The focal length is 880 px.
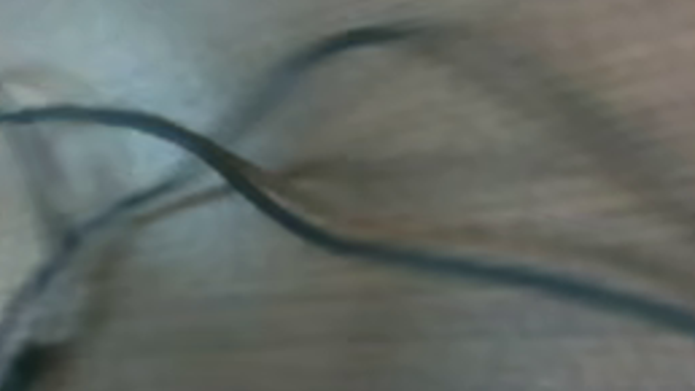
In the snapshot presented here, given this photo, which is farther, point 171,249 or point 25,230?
point 25,230

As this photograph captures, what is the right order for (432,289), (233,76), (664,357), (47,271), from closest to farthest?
(664,357)
(432,289)
(233,76)
(47,271)

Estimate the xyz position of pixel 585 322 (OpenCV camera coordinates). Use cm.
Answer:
(4.7, 2.6, 19.3)

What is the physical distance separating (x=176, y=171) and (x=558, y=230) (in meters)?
0.103

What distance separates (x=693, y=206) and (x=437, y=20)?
0.065 meters

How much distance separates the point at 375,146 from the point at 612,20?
0.058 m

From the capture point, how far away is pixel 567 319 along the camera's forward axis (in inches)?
7.67

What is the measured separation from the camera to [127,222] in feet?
0.827

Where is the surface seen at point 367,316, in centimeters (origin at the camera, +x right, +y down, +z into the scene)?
(0.4, 2.9, 21.6)

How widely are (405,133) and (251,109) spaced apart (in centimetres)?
4.4

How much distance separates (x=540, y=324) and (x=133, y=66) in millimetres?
131

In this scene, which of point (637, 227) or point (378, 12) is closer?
point (637, 227)

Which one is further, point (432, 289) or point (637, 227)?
point (432, 289)

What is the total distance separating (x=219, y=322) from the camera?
0.237m

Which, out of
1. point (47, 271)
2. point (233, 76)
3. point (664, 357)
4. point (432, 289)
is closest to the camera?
point (664, 357)

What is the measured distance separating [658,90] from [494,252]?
0.046 m

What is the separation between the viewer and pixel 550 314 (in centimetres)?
19.6

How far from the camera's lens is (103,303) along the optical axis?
25.7 centimetres

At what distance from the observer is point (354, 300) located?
218 millimetres

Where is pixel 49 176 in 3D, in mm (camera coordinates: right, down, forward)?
(-95, -6, 267)

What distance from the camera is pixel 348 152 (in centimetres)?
21.7

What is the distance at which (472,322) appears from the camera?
0.204 meters

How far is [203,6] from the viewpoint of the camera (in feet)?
0.774
